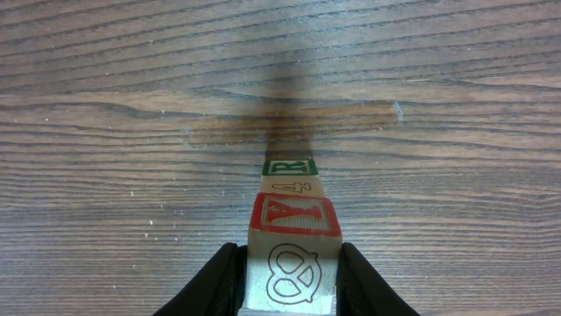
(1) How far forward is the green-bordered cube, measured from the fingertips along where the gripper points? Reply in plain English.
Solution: The forward offset of the green-bordered cube from the gripper's fingertips along the approach axis is 7.2 cm.
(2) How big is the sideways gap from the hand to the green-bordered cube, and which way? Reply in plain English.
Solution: The off-center distance of the green-bordered cube from the gripper centerline is 0.3 cm to the left.
